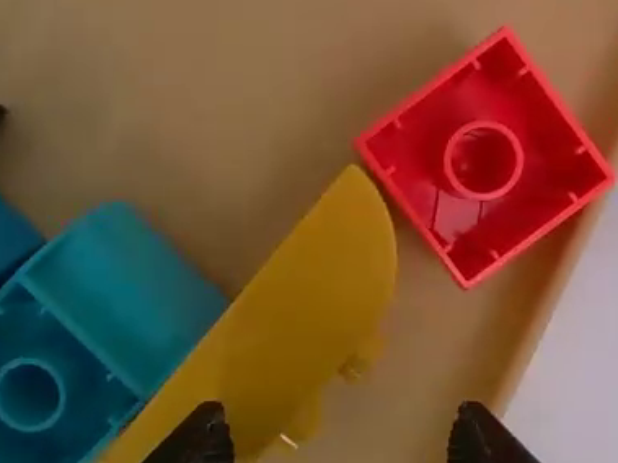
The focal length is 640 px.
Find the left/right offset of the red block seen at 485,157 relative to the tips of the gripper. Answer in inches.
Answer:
1.0 in right
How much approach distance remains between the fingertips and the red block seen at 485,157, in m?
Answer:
0.037 m
